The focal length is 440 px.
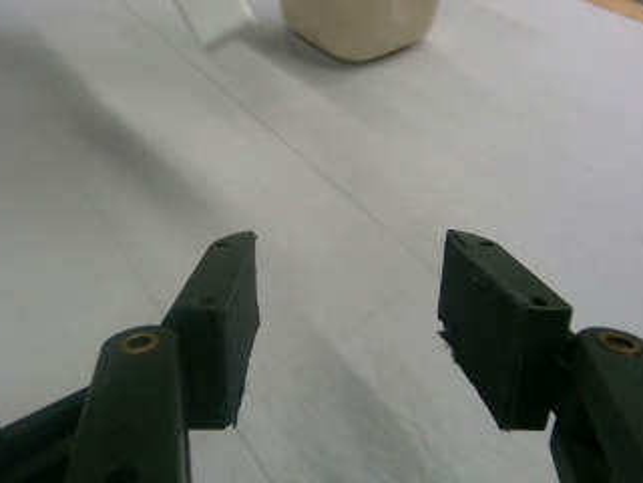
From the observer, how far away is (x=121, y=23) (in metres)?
0.288

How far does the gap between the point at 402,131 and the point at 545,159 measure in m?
0.072

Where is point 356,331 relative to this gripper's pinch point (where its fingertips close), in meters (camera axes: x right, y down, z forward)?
(0.006, 0.025, 0.041)

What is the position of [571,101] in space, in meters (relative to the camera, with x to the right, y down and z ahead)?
(0.145, -0.081, 0.256)

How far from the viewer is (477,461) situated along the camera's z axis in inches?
5.10

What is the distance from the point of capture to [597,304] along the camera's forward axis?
0.549ft

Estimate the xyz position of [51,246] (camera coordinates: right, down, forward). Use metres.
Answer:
(-0.106, 0.002, 0.168)

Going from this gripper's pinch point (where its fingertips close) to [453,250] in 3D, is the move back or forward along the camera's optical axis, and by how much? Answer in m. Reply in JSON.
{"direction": "back", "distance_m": 0.018}

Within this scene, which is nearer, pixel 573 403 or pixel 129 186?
pixel 573 403

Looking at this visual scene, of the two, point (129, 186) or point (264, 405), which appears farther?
point (129, 186)

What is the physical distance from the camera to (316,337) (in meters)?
0.151

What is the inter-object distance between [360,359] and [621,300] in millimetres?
106

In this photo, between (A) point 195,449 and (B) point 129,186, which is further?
(B) point 129,186

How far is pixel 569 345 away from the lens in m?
0.071

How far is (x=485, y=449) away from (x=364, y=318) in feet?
0.179

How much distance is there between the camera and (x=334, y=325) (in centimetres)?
15.5

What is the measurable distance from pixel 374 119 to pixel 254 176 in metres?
0.076

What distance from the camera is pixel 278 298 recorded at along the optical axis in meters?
0.160

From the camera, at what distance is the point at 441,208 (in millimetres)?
195

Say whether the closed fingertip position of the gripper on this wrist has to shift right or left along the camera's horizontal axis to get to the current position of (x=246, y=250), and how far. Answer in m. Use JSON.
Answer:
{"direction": "left", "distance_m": 0.022}

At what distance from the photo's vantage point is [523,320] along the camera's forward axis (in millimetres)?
71

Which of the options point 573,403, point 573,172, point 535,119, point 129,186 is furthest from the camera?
point 535,119

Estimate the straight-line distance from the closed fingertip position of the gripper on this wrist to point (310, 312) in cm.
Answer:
4.9

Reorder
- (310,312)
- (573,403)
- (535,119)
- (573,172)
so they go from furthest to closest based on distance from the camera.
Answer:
1. (535,119)
2. (573,172)
3. (310,312)
4. (573,403)

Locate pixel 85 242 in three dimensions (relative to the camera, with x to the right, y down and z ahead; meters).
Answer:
(-0.094, 0.000, 0.170)

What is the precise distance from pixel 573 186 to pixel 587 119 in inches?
2.44

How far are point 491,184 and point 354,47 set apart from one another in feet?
0.372
